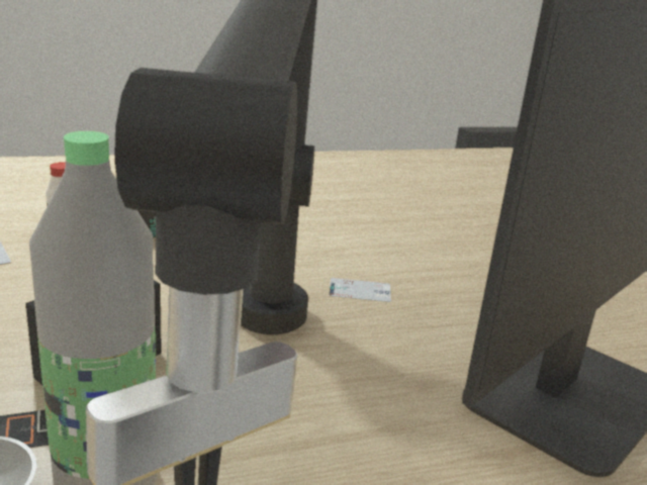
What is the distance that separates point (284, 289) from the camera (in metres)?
0.850

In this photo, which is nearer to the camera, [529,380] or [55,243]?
[55,243]

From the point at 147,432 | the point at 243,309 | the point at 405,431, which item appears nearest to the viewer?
the point at 147,432

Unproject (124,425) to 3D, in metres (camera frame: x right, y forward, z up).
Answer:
(-0.104, 0.363, -0.096)

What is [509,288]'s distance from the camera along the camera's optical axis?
0.531m

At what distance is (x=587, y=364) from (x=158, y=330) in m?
0.507

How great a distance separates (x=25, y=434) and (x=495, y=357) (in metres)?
0.440

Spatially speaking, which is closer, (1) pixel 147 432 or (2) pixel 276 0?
(1) pixel 147 432

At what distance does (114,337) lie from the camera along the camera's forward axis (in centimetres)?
51.2

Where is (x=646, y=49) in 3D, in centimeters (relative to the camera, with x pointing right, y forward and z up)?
(26.8, 57.5, 16.0)

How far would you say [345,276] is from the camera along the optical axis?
101.3cm

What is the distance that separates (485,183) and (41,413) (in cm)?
103.8

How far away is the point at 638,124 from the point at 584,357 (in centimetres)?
33.2

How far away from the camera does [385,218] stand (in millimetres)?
1233

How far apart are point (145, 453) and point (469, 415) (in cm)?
44.5

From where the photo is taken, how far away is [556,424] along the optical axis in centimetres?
72.0

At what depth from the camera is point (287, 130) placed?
0.326 m

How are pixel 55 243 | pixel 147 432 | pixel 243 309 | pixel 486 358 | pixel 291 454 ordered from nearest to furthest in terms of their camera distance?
1. pixel 147 432
2. pixel 55 243
3. pixel 486 358
4. pixel 291 454
5. pixel 243 309

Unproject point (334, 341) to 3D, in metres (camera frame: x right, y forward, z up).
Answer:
(0.013, 0.851, -0.121)

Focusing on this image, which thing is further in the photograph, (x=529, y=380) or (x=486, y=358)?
(x=529, y=380)

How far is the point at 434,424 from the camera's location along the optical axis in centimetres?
71.9

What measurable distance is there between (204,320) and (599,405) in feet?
1.807

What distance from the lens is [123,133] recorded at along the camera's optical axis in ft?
1.044
